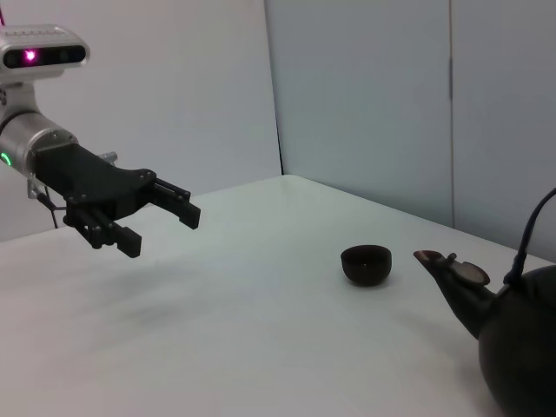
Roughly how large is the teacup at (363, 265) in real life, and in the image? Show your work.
True span ≈ 4.8 cm
Endpoints: (342, 265), (391, 265)
Span in pixels = 391 - 342 = 49 px
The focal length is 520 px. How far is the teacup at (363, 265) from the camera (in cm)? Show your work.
Distance = focal length · true span / span in pixels = 520 · 4.8 / 49 = 50.9 cm
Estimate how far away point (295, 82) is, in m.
0.90
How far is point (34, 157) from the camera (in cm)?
48.1
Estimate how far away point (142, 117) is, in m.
0.85
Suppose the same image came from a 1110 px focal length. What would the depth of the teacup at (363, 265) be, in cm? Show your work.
Distance = focal length · true span / span in pixels = 1110 · 4.8 / 49 = 108.7 cm
